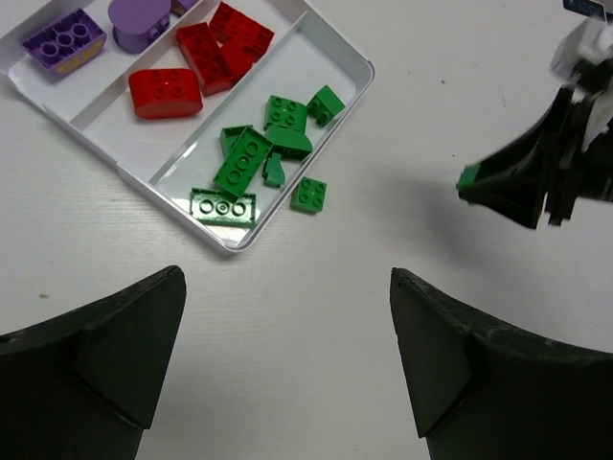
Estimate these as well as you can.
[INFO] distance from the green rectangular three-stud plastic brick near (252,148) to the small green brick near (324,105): 10 centimeters
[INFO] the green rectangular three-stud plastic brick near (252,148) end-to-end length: 6 centimeters
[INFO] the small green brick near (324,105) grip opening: 3 centimeters
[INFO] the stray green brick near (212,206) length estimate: 6 centimeters
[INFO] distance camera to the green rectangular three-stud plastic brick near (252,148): 37 centimeters
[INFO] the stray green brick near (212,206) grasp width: 3 centimeters
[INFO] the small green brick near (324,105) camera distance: 40 centimeters
